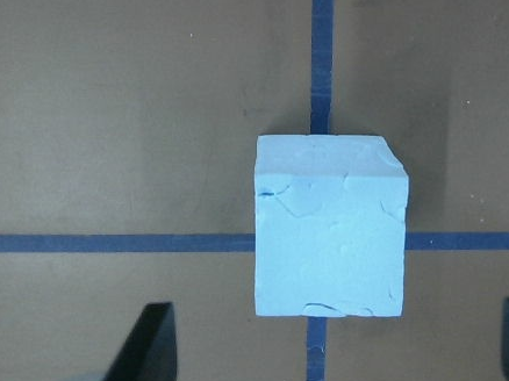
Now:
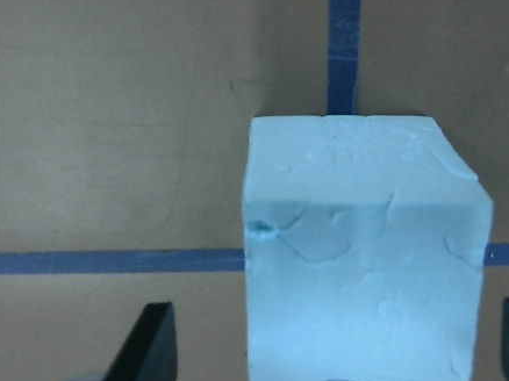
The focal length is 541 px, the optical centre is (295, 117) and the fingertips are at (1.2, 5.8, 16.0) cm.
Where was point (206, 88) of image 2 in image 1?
[227, 114]
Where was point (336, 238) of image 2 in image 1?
[312, 200]
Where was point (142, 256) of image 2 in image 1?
[176, 238]
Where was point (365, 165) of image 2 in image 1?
[332, 159]
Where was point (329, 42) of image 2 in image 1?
[311, 84]
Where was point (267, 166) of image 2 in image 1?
[269, 159]
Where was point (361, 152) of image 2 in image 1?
[331, 153]
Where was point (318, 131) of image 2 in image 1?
[304, 143]
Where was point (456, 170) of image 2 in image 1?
[390, 162]
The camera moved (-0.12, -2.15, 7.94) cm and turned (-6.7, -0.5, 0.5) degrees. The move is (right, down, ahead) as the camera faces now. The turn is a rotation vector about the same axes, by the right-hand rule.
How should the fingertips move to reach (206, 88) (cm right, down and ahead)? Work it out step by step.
Same point in image 1: (227, 114)
Lens distortion: small
Without the rotation = (227, 114) rotated by (6.7, 0.5, -0.5) degrees = (231, 51)
Shift in y = 51 - 88 = -37 px
Pixels from centre = 51 - 117 = -66 px
Depth = (focal length * move down - pixels from centre * move ahead) / shift = (541 * (-2.15) - (-66) * 7.94) / (-37) = (-1163.15 - (-524.04)) / (-37) = -639.11 / (-37) = 17.3 cm
Right of the camera = (x - centre x) * depth / focal length = (206 - 295) * 17.3 / 541 = -2.8 cm
Down from the camera = (y - centre y) * depth / focal length = (88 - 117) * 17.3 / 541 = -0.9 cm
Offset = (right, down, depth) - fingertips = (-2.8, -0.9, 17.3) - (1.2, 5.8, 16.0) = (-4.0, -6.7, 1.3) cm
Between the fingers? no
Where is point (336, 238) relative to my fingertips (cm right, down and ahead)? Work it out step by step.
Same point in image 1: (312, 200)
Lens distortion: small
Without the rotation = (312, 200) rotated by (6.7, 0.5, -0.5) degrees = (317, 136)
Shift in y = 136 - 238 = -102 px
Pixels from centre = 136 - 117 = 19 px
Depth = (focal length * move down - pixels from centre * move ahead) / shift = (541 * (-2.15) - 19 * 7.94) / (-102) = (-1163.15 - 150.86) / (-102) = -1314.01 / (-102) = 12.9 cm
Right of the camera = (x - centre x) * depth / focal length = (336 - 295) * 12.9 / 541 = 1.0 cm
Down from the camera = (y - centre y) * depth / focal length = (238 - 117) * 12.9 / 541 = 2.9 cm
Offset = (right, down, depth) - fingertips = (1.0, 2.9, 12.9) - (1.2, 5.8, 16.0) = (-0.2, -2.9, -3.1) cm
Between the fingers? no
